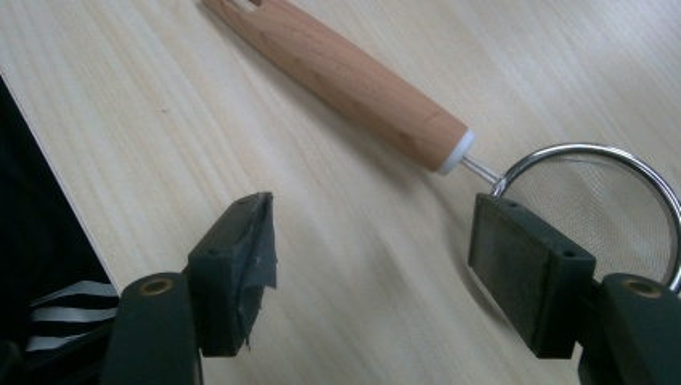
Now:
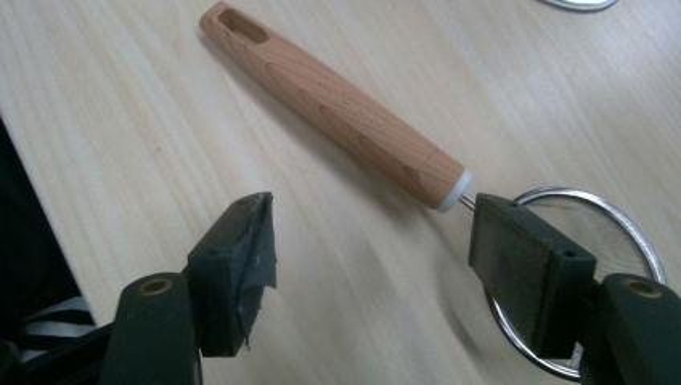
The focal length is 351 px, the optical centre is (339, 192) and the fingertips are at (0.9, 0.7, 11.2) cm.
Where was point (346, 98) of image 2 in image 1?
[340, 64]
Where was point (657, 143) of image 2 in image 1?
[660, 100]
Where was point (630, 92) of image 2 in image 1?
[630, 52]
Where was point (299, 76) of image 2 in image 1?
[293, 43]
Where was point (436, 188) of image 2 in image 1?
[433, 154]
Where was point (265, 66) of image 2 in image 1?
[260, 35]
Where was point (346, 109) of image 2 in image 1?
[339, 76]
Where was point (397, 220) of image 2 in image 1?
[398, 185]
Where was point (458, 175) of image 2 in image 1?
[458, 137]
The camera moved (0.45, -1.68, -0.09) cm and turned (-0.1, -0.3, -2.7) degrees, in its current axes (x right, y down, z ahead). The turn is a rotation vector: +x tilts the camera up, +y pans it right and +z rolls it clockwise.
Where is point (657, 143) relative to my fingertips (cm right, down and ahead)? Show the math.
In image 1: (660, 100)
Lens distortion: small
Corrected for the turn = (660, 100) rotated by (0.1, 0.3, 2.7) degrees = (668, 114)
Shift in y = 114 − 143 = -29 px
Pixels from centre = 114 − 192 = -78 px
Depth = (focal length × move down − pixels from centre × move ahead) ÷ shift = (351 × (-1.68) − (-78) × (-0.09)) ÷ (-29) = (-589.68 − 7.02) ÷ (-29) = -596.7 ÷ (-29) = 20.6 cm
Right of the camera ≈ 18.9 cm
Down from the camera ≈ -2.9 cm
Offset = (right, down, depth) − fingertips = (18.9, -2.9, 20.6) − (0.9, 0.7, 11.2) = (18.0, -3.6, 9.4) cm
Would closing now pinch that exact spot? no
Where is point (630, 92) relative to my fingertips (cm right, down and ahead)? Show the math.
In image 1: (630, 52)
Lens distortion: small
Corrected for the turn = (630, 52) rotated by (0.1, 0.3, 2.7) degrees = (640, 65)
Shift in y = 65 − 92 = -27 px
Pixels from centre = 65 − 192 = -127 px
Depth = (focal length × move down − pixels from centre × move ahead) ÷ shift = (351 × (-1.68) − (-127) × (-0.09)) ÷ (-27) = (-589.68 − 11.43) ÷ (-27) = -601.11 ÷ (-27) = 22.3 cm
Right of the camera ≈ 18.7 cm
Down from the camera ≈ -6.4 cm
Offset = (right, down, depth) − fingertips = (18.7, -6.4, 22.3) − (0.9, 0.7, 11.2) = (17.8, -7.1, 11.1) cm
Would closing now pinch that exact spot? no
